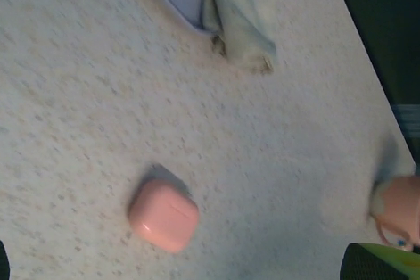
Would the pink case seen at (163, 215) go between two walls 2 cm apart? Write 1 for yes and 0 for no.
0
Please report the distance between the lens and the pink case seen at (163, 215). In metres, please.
0.253
